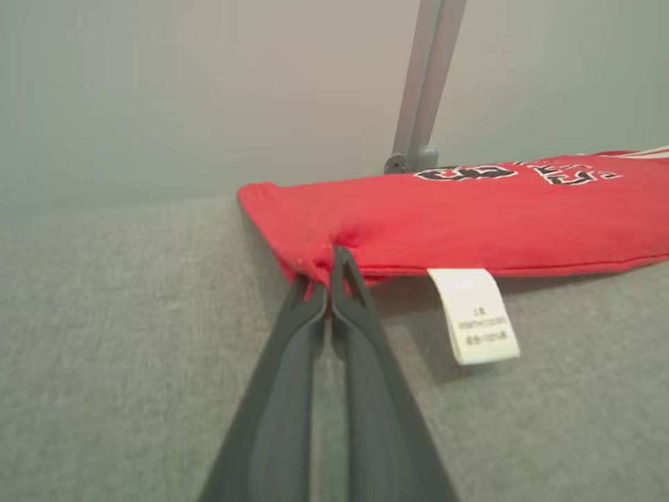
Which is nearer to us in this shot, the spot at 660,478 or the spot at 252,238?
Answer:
The spot at 660,478
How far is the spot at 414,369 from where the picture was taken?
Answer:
About 0.114 m
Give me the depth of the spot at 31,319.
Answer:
About 0.112 m
